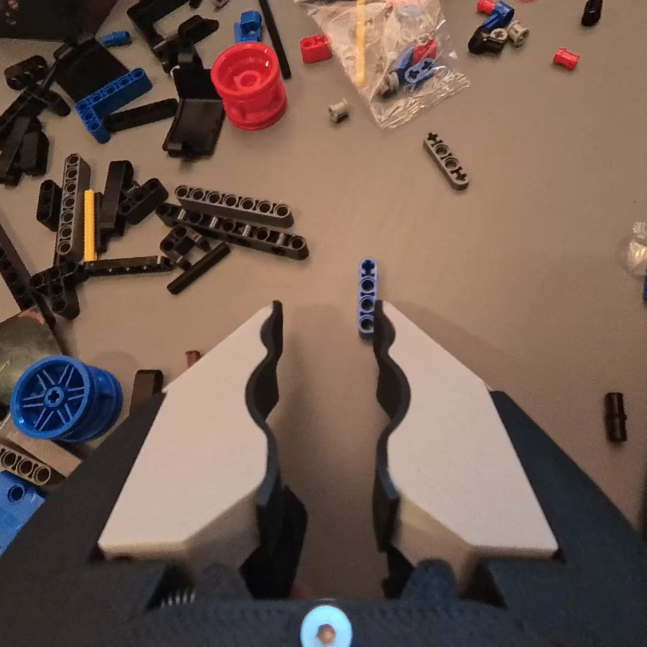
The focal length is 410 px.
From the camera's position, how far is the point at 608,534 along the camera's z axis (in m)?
0.061

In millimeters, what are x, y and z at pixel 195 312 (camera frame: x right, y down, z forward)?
(-54, -4, 174)

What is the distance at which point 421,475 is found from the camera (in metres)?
0.072

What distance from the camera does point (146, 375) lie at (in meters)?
0.159

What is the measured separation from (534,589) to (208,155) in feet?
0.678

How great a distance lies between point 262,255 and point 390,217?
5.7cm

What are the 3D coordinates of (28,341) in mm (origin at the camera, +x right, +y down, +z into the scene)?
(-121, 8, 170)

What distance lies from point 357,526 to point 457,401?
0.073 meters

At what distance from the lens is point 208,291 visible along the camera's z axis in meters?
0.177

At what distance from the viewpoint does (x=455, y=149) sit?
18.5 centimetres

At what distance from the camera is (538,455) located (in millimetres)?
75

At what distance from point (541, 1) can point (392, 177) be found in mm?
119

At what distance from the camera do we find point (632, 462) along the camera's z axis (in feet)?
0.431

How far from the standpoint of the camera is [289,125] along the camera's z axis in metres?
0.202

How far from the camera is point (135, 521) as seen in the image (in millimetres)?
65

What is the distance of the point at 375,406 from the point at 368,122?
0.132 m

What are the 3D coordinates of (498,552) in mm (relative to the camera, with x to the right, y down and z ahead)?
(27, 35, 59)
